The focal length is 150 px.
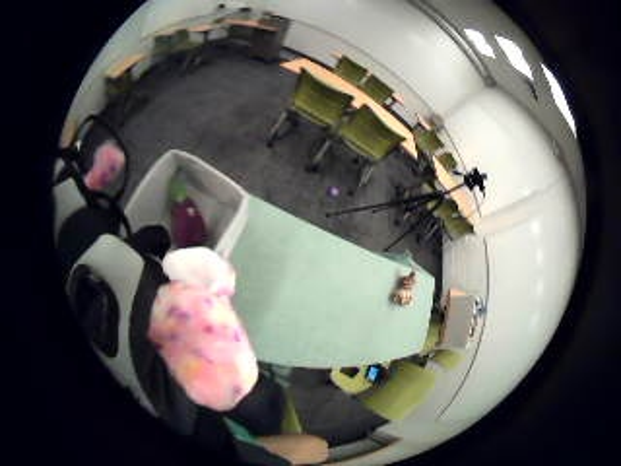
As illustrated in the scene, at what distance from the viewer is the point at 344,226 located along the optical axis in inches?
57.75

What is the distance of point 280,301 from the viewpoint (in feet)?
1.26

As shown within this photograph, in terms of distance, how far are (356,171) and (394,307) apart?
65.03 inches

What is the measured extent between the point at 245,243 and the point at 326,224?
3.465ft

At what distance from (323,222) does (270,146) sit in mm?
1012

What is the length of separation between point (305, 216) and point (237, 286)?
3.377 ft

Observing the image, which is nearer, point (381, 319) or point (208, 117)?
point (381, 319)

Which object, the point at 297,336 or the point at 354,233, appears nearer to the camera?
the point at 297,336

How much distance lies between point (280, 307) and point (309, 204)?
3.652ft

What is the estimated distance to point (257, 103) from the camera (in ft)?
5.41

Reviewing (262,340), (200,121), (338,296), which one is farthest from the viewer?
(200,121)

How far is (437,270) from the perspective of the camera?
6.099ft

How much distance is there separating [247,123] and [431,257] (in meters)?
3.25

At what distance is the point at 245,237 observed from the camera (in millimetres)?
401

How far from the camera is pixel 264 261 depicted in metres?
0.41

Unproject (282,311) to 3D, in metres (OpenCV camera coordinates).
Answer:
(-0.094, 0.251, 0.376)

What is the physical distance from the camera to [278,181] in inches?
53.88

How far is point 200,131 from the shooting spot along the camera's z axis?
1.20 meters

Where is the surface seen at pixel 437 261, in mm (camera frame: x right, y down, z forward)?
(2031, 612, 1924)

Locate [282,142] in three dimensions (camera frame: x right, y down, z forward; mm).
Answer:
(-384, -956, 1551)

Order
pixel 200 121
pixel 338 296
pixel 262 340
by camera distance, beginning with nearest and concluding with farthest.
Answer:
pixel 262 340, pixel 338 296, pixel 200 121

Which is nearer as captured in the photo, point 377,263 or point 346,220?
point 377,263

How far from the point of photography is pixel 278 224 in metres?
0.45
